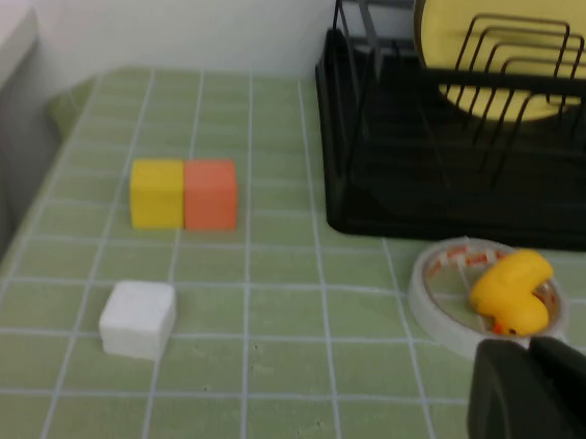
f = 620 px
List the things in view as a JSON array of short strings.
["yellow block", "orange-red block", "white block", "black rack", "yellow plate", "round white dish", "yellow duck", "green tiled surface", "black gripper"]

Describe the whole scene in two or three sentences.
A green surface with a grid of pale lines holds a yellow block and an orange-red block side by side, with a white block nearer the camera. At the upper right, a black rack holds a yellow plate, and below it a yellow duck sits in a round white dish. Part of a black gripper shows in the lower right corner.

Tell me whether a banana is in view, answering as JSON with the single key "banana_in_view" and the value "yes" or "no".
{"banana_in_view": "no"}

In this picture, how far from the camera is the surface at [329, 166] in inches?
Its depth is about 19.8 inches.

